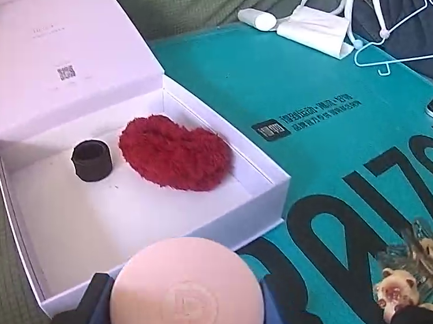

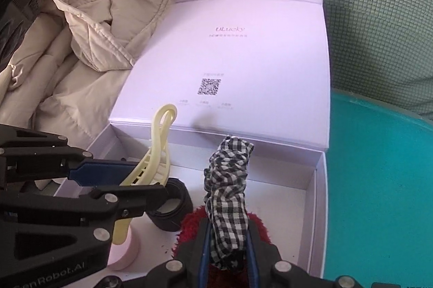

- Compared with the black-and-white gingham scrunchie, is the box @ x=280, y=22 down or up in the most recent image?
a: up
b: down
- a
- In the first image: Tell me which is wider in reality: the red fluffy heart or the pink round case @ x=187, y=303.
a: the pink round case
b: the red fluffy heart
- b
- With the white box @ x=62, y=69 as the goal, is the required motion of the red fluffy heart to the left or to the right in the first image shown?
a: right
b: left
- b
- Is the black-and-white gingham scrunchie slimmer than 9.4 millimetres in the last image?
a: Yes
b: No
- b
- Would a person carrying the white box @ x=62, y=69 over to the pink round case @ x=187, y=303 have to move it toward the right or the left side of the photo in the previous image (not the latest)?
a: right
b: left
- a
